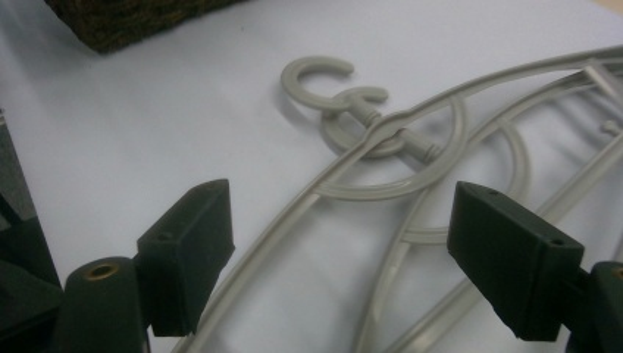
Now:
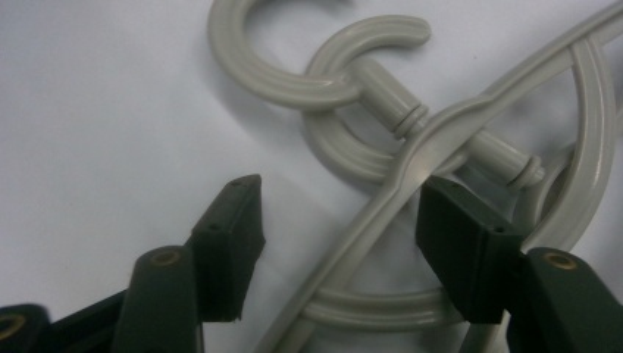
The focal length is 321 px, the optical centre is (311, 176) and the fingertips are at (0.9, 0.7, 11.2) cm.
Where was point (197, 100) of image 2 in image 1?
[268, 111]
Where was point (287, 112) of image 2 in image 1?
[314, 120]
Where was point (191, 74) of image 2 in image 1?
[267, 99]
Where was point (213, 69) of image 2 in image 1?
[279, 98]
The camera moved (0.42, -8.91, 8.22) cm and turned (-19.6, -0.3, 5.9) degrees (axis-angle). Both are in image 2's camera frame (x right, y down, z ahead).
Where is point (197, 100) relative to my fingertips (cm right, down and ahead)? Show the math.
Match in image 1: (268, 111)
Lens distortion: small
Corrected for the turn = (268, 111) rotated by (19.6, 0.3, -5.9) degrees = (250, -11)
Disparity in y = -11 - 100 = -111 px
Pixels from centre = -11 - 176 = -187 px
Depth = (focal length × move down - pixels from centre × move ahead) / disparity = (321 × (-8.91) - (-187) × 8.22) / (-111) = (-2860.11 - (-1537.14)) / (-111) = -1322.97 / (-111) = 11.9 cm
Right of the camera = (x - centre x) × depth / focal length = (197 - 311) × 11.9 / 321 = -4.2 cm
Down from the camera = (y - centre y) × depth / focal length = (100 - 176) × 11.9 / 321 = -2.8 cm
From the fingertips = (right, down, depth) - fingertips = (-4.2, -2.8, 11.9) - (0.9, 0.7, 11.2) = (-5.1, -3.5, 0.7) cm
Between the fingers? no
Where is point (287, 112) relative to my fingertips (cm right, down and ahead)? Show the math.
Match in image 1: (314, 120)
Lens distortion: small
Corrected for the turn = (314, 120) rotated by (19.6, 0.3, -5.9) degrees = (303, -5)
Disparity in y = -5 - 112 = -117 px
Pixels from centre = -5 - 176 = -181 px
Depth = (focal length × move down - pixels from centre × move ahead) / disparity = (321 × (-8.91) - (-181) × 8.22) / (-117) = (-2860.11 - (-1487.82)) / (-117) = -1372.29 / (-117) = 11.7 cm
Right of the camera = (x - centre x) × depth / focal length = (287 - 311) × 11.7 / 321 = -0.9 cm
Down from the camera = (y - centre y) × depth / focal length = (112 - 176) × 11.7 / 321 = -2.3 cm
From the fingertips = (right, down, depth) - fingertips = (-0.9, -2.3, 11.7) - (0.9, 0.7, 11.2) = (-1.8, -3.0, 0.5) cm
Between the fingers? no
